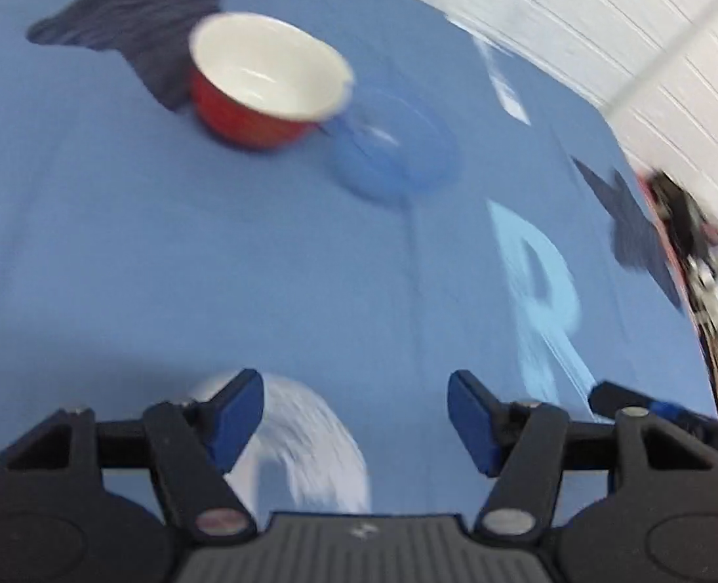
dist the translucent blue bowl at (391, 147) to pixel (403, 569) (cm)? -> 37.4 cm
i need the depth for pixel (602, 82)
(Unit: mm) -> 726 mm
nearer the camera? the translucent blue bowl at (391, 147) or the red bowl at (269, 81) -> the red bowl
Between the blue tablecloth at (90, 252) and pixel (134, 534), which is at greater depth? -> the blue tablecloth at (90, 252)
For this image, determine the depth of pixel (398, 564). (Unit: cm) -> 5.4 cm
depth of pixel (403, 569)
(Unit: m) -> 0.053 m
